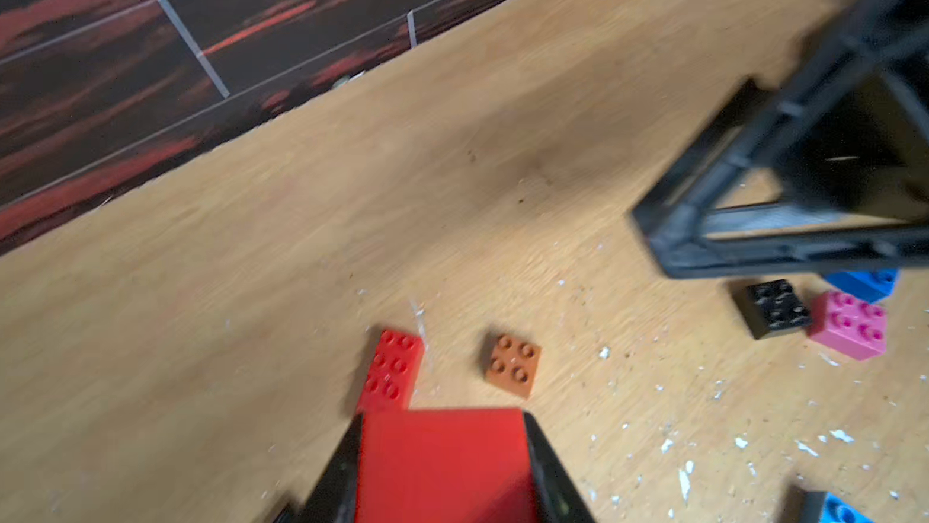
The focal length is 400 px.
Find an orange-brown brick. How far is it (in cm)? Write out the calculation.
Pixel: (515, 359)
Opposite edges: (491, 359), (535, 372)
Size in pixels = √((535 - 491)² + (372 - 359)²) = 46 px
Actual size ≈ 3.1 cm
Distance = focal length · actual size / size in pixels = 400 · 3.1 / 46 = 27.0 cm
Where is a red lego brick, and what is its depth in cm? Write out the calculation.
Pixel: (388, 386)
Opposite edges: (369, 369), (415, 382)
Size in pixels = √((415 - 369)² + (382 - 369)²) = 48 px
Actual size ≈ 3.3 cm
Distance = focal length · actual size / size in pixels = 400 · 3.3 / 48 = 27.5 cm
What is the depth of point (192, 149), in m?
0.436
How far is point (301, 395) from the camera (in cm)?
29.6
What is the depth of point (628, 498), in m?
0.245
